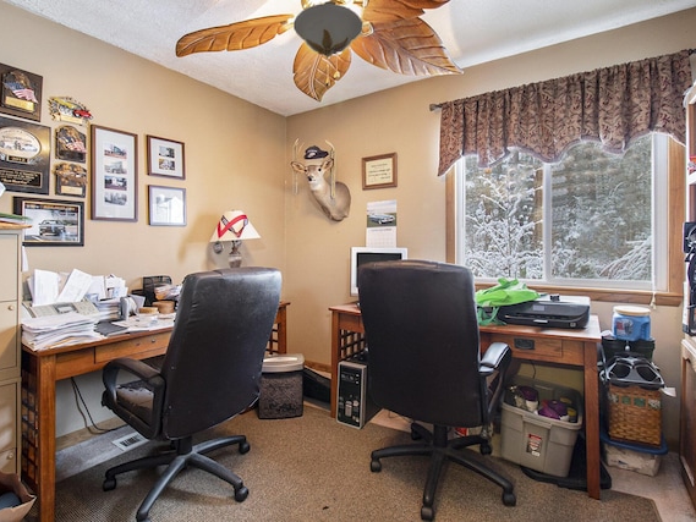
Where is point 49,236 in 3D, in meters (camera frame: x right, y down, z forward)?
(-1.68, -0.14, 2.06)

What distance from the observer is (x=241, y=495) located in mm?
1681

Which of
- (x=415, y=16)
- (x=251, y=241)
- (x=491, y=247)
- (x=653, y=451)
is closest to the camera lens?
(x=415, y=16)

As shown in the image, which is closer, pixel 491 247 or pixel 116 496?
pixel 116 496

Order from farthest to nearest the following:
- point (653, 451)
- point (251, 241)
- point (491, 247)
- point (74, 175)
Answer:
1. point (251, 241)
2. point (491, 247)
3. point (74, 175)
4. point (653, 451)

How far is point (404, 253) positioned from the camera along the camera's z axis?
9.12 ft

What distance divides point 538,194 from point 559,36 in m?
0.96

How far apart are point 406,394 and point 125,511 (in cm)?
133

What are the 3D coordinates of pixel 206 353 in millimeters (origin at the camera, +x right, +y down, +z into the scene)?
(-591, 388, 1533)

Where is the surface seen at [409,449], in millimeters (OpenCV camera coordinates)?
(314, 970, 1902)

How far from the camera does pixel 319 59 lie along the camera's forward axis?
1702 mm

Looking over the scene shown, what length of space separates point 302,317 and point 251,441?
56.2 inches

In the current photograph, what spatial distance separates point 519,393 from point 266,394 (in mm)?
1579

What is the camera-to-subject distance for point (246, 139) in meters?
3.21

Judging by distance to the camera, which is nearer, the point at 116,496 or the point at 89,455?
the point at 116,496

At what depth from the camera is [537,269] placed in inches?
98.5

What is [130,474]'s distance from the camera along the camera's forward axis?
6.10ft

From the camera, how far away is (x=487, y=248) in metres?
2.67

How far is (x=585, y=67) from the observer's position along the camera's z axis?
226 centimetres

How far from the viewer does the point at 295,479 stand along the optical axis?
1.84 meters

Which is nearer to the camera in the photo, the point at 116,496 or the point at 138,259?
the point at 116,496

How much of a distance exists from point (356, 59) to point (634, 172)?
6.18ft

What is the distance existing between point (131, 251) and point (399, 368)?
1922mm
